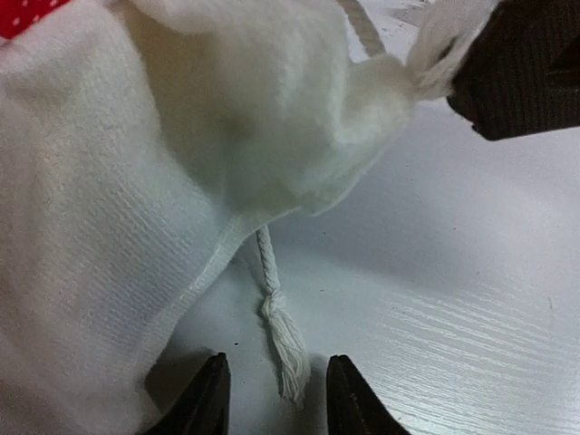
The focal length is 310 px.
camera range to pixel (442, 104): 18 centimetres.
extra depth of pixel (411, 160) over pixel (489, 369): 6 centimetres.
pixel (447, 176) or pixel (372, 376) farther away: Pixel (447, 176).
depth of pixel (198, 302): 12 centimetres.
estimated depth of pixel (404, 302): 11 centimetres.
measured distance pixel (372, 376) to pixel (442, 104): 18 centimetres.
